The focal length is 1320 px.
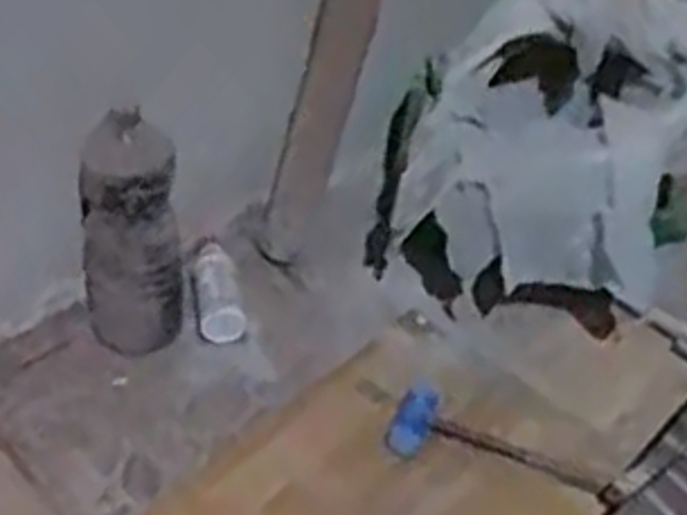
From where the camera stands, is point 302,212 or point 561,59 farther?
point 302,212

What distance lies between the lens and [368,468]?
1.32 meters

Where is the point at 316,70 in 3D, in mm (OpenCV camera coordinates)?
(-32, -211, 1501)

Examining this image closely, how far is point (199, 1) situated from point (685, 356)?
645 mm

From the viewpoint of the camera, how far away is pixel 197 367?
140.2 cm

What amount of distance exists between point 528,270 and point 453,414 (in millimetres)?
165

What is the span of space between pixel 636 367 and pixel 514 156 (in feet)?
0.99

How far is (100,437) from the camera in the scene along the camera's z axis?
4.398 ft

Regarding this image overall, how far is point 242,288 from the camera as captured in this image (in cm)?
146.9

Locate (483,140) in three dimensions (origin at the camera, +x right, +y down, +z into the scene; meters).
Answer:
(0.133, -0.114, 1.319)

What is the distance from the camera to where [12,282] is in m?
1.44

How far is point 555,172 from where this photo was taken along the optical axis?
131.3 centimetres

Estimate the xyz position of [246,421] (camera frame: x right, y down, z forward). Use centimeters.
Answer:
(-10.0, 17.0, 135.5)

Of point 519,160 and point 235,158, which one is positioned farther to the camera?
point 235,158

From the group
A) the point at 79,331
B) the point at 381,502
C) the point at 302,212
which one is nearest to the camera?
the point at 381,502

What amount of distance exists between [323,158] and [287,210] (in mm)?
73

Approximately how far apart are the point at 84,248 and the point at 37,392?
0.16 metres

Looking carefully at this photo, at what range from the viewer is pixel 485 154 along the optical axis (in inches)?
51.68

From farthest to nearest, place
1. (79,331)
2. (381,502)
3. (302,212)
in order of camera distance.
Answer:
1. (302,212)
2. (79,331)
3. (381,502)

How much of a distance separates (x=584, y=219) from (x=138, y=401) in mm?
484

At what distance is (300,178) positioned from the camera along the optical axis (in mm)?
1552

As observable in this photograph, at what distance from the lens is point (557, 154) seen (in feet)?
4.37

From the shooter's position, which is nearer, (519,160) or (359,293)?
(519,160)
